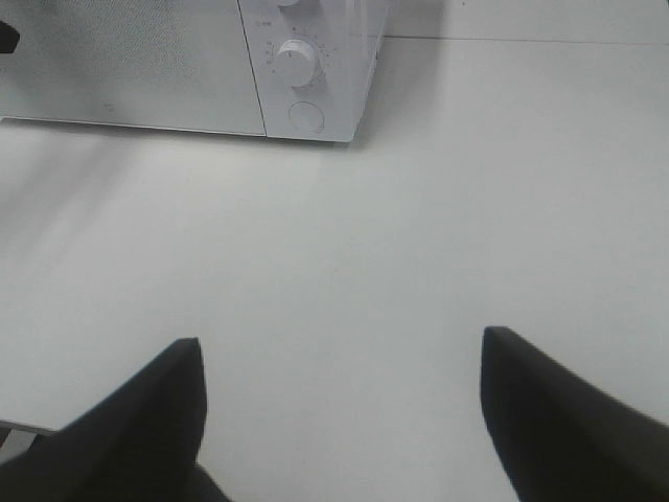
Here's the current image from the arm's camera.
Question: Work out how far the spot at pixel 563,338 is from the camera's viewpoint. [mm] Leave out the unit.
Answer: 388

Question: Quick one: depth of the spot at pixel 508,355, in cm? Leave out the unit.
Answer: 10.2

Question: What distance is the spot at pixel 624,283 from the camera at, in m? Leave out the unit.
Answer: 0.416

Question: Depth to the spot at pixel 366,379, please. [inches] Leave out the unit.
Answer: 14.8

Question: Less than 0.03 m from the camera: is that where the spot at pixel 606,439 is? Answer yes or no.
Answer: no

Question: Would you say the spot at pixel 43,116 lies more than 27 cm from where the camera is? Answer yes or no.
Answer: yes

